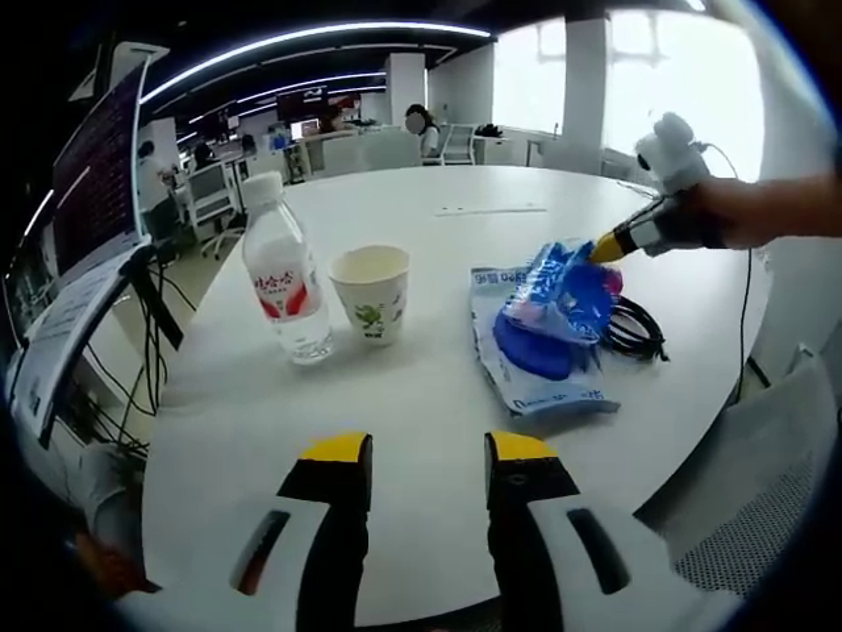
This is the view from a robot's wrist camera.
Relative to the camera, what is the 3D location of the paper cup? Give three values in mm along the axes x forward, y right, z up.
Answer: (222, -46, 20)
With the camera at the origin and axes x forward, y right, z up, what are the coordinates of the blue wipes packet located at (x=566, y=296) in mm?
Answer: (251, 136, 17)
